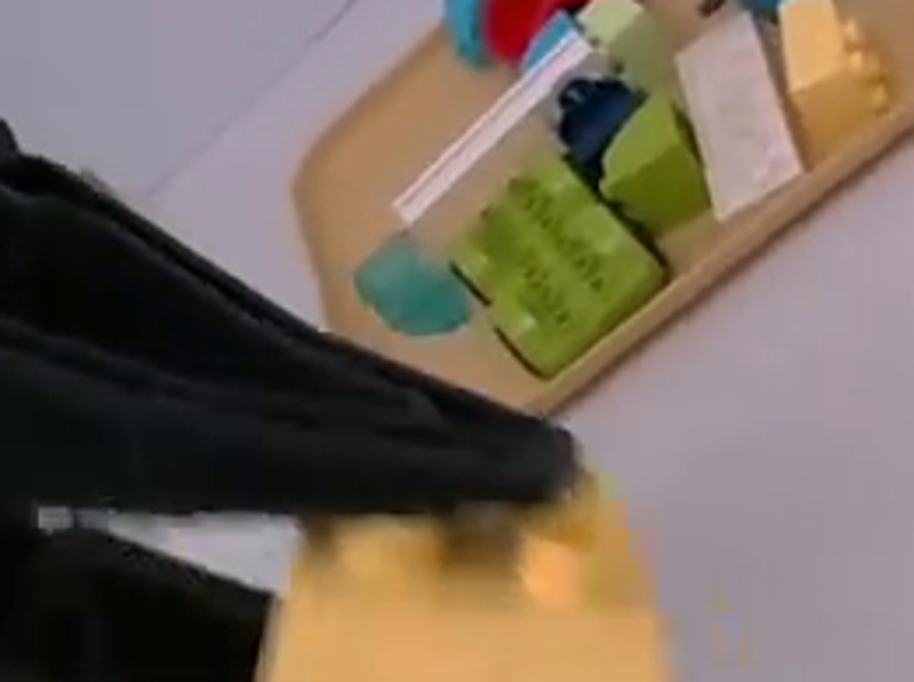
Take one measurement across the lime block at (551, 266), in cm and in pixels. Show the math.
Physical span ≈ 5.8 cm
Endpoints: (491, 324), (610, 210)
Apparent span = √((610 - 491)² + (324 - 210)²) = 165 px
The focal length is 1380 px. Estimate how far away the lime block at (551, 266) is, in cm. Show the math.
Depth = focal length × physical span / apparent span = 1380 × 5.8 / 165 = 48.5 cm
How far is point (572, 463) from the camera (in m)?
0.123
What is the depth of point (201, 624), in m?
0.164
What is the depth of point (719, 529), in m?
0.420
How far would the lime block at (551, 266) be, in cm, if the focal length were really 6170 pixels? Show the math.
Depth = focal length × physical span / apparent span = 6170 × 5.8 / 165 = 216.9 cm
